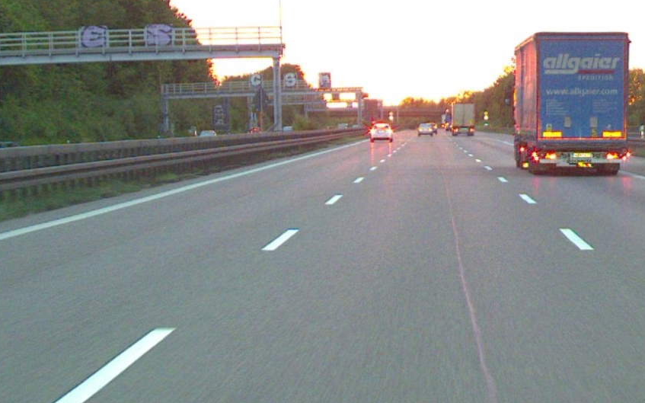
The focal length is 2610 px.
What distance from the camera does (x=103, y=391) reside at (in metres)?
15.4

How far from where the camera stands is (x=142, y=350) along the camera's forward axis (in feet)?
60.2

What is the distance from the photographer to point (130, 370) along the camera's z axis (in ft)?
55.2

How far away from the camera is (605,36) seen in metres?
71.2

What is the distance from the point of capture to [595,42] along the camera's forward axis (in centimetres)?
7128

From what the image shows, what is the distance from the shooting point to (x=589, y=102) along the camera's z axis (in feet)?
234

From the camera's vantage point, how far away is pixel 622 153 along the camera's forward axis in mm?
71637

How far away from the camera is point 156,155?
67.2 metres

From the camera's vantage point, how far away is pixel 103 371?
16.8 m
